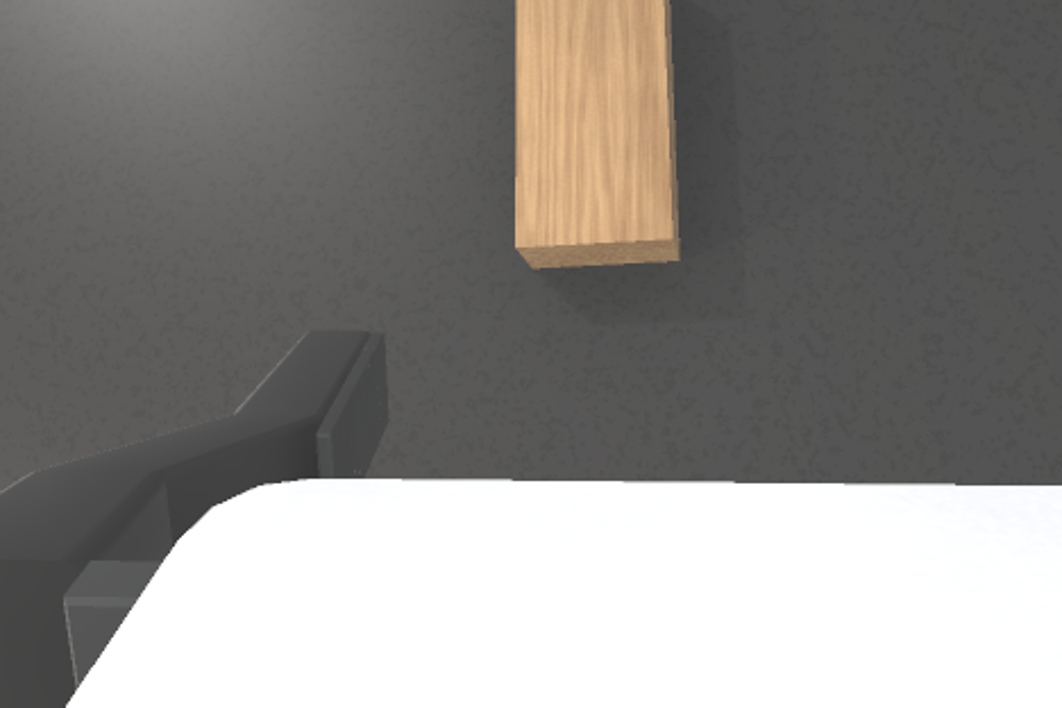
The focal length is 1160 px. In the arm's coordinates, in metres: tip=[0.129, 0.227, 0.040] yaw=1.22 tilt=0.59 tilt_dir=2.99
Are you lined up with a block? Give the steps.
Block: pixel (595, 112)
Where the gripper would land: (761, 465)
Gap right in the picture ≈ -0.040 m
Gap up in the picture ≈ 0.086 m
Picture right, in the arm's axes = (cos(yaw), sin(yaw)) = (cos(1.22), sin(1.22)) = (0.344, 0.939)
Picture up, in the arm's axes = (-sin(yaw), cos(yaw)) = (-0.939, 0.344)
Move = gap right · picture right + gap up · picture up = -0.040 · (0.344, 0.939) + 0.086 · (-0.939, 0.344) = (-0.095, -0.008) m
Goal = tip + move = (0.129, 0.227) + (-0.095, -0.008) = (0.034, 0.219) m
Length of the move = √((-0.095)² + (-0.008)²) = 0.095 m
Lined up (within 0.02 m)? 0.095 ≥ 0.02, so no
